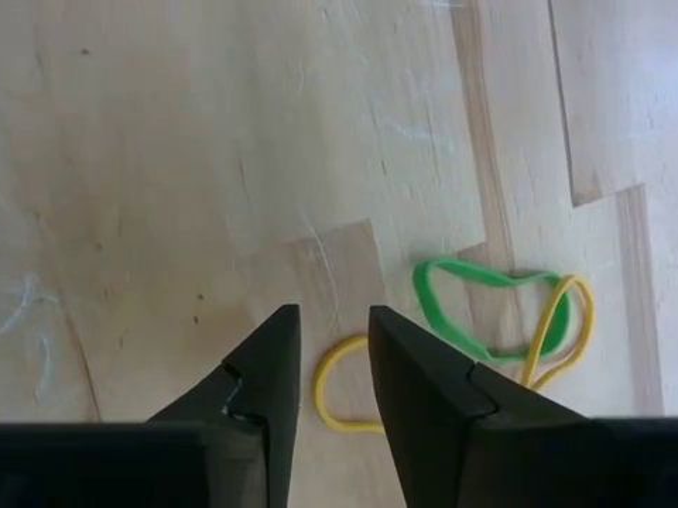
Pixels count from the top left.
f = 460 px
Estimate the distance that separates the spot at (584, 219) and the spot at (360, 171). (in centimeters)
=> 10.0
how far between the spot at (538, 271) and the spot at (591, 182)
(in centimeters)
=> 4.2
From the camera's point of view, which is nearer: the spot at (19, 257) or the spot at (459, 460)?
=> spot at (459, 460)
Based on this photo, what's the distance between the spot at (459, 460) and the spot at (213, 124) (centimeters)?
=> 9.7
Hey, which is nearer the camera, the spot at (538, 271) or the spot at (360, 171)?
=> spot at (360, 171)
